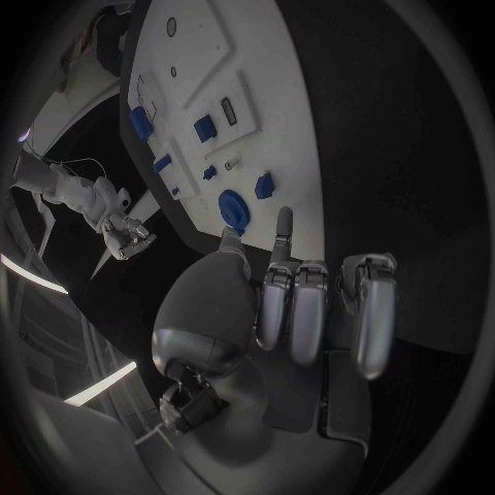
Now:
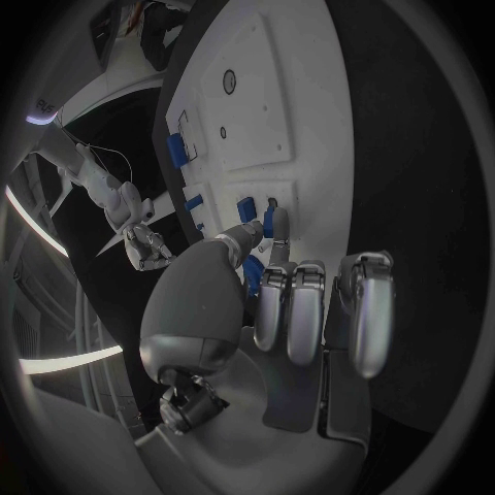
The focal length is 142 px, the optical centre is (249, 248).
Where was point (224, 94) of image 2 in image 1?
[168, 39]
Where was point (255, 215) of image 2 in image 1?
[214, 130]
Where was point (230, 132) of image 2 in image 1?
[179, 67]
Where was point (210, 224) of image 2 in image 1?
[183, 180]
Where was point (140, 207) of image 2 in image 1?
[116, 199]
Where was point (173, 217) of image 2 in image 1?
[158, 214]
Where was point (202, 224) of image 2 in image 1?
[177, 188]
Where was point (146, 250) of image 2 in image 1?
[126, 237]
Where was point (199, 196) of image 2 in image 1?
[167, 156]
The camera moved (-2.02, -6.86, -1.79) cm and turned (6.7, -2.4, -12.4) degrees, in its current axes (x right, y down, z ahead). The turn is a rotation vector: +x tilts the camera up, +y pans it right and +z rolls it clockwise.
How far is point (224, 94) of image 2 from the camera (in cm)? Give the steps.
Match in image 1: (168, 39)
Lens distortion: too large to triangulate
Estimated depth ≈ 12.0 cm
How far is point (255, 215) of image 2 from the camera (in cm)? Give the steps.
Match in image 1: (214, 130)
Lens distortion: too large to triangulate
Estimated depth ≈ 17.6 cm
